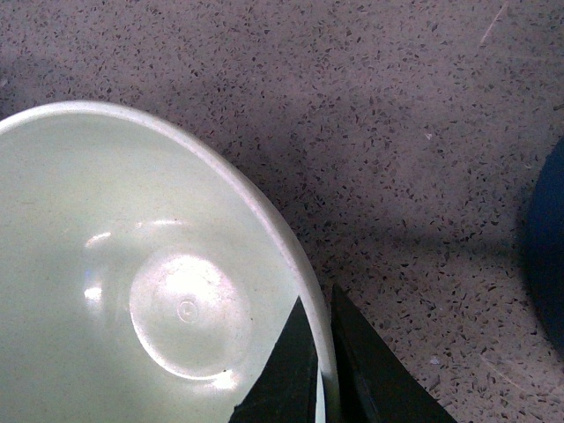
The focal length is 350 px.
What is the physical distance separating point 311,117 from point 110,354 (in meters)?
0.136

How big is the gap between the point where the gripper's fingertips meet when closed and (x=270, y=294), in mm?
29

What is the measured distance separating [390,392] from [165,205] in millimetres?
98

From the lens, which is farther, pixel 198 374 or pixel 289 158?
pixel 289 158

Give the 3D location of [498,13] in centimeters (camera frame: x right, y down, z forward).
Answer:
(10.0, -9.4, 16.1)

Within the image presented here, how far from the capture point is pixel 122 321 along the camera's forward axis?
0.478 ft

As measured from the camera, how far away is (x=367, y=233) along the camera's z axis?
15.4 centimetres

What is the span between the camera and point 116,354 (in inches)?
5.65

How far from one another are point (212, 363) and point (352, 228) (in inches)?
3.18

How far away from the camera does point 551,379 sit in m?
0.134

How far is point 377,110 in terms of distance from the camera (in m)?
0.162

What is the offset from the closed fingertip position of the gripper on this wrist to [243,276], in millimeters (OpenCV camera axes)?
(-23, 0, 33)

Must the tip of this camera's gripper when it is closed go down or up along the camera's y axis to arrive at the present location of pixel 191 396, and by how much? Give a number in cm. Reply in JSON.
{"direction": "down", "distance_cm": 4.9}

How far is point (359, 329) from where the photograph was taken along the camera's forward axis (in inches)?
3.11

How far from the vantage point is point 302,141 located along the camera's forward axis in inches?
6.52

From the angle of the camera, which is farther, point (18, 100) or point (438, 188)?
point (18, 100)

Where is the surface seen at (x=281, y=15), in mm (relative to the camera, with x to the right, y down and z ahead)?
(0, -103, 179)

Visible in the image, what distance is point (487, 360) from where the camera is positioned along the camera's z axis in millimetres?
139

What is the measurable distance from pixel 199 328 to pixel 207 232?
1.57 inches

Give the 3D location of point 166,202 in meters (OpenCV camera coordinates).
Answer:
(-0.042, -0.005, 0.127)

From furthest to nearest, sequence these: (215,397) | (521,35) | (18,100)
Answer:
(18,100) > (521,35) > (215,397)

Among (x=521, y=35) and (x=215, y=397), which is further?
(x=521, y=35)

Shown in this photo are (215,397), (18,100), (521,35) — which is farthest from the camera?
(18,100)

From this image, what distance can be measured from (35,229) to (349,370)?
4.72 inches

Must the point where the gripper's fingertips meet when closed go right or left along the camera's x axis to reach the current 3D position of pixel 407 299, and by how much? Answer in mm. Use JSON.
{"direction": "right", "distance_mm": 45}

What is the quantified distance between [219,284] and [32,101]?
157 mm

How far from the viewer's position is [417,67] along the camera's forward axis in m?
0.163
